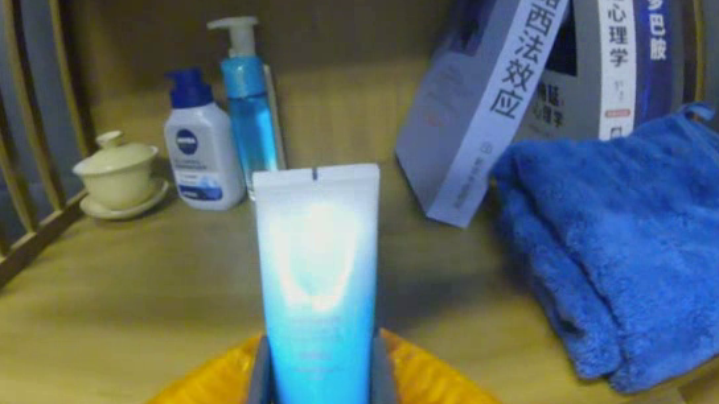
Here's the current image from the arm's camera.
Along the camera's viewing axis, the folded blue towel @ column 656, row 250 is 15 centimeters out.
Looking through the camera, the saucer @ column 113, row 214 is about 34 centimeters away.
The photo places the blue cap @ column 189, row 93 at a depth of 32 centimeters.
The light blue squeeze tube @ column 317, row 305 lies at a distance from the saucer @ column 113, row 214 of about 31 centimeters.
